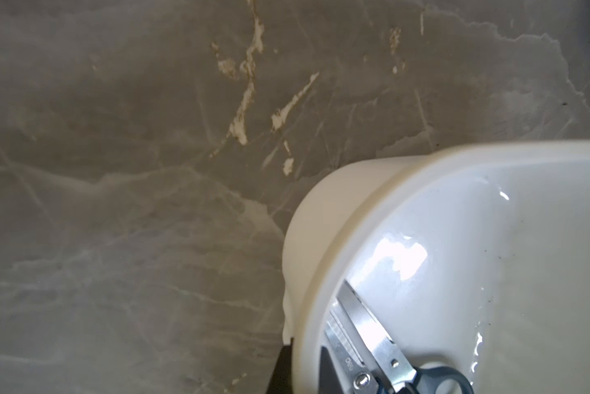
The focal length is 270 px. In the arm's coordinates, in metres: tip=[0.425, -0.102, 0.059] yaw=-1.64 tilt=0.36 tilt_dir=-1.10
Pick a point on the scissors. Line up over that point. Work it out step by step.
Scissors: at (393, 390)
Where the gripper would land: (269, 283)
Gap right in the picture ≈ 0.062 m
Gap up in the picture ≈ -0.061 m
Picture right, in the arm's axes = (cos(yaw), sin(yaw)) = (cos(-1.64), sin(-1.64)) = (-0.069, -0.998)
Picture up, in the arm's axes = (-sin(yaw), cos(yaw)) = (0.998, -0.069)
Move = gap right × picture right + gap up × picture up = 0.062 × (-0.069, -0.998) + (-0.061) × (0.998, -0.069) = (-0.065, -0.058) m
New position = tip + move = (0.425, -0.102) + (-0.065, -0.058) = (0.360, -0.160) m
Distance to move = √((-0.065)² + (-0.058)²) = 0.087 m
Lined up before the move (within 0.02 m)? 0.087 ≥ 0.02, so no
